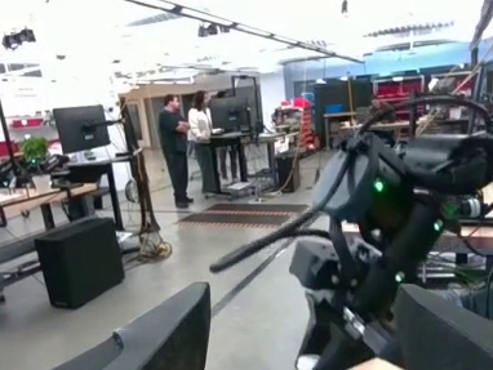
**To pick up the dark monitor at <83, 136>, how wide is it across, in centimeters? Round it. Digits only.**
43

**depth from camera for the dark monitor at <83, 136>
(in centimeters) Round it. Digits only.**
374

